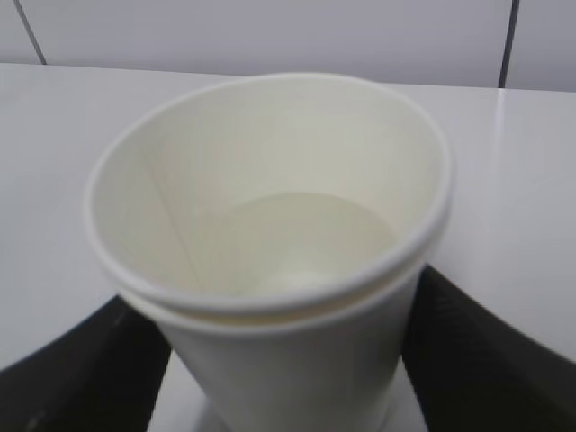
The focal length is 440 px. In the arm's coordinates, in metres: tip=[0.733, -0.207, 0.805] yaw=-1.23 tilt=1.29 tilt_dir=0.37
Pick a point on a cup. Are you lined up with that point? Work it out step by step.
Cup: at (271, 226)
Spot straight below the gripper: (297, 367)
Error right in the image ≈ -0.003 m
Error up in the image ≈ 0.021 m
Image right, in the arm's axes = (cos(yaw), sin(yaw)) = (cos(-1.23), sin(-1.23)) = (0.334, -0.942)
Image up, in the arm's axes = (-sin(yaw), cos(yaw)) = (0.942, 0.334)
Move = error right * image right + error up * image up = -0.003 * (0.334, -0.942) + 0.021 * (0.942, 0.334) = (0.019, 0.010) m
Goal = tip + move = (0.733, -0.207) + (0.019, 0.010) = (0.752, -0.197) m
Length of the move = sqrt(0.019^2 + 0.010^2) = 0.021 m
Lined up (within 0.02 m)? 0.021 >= 0.02, so no
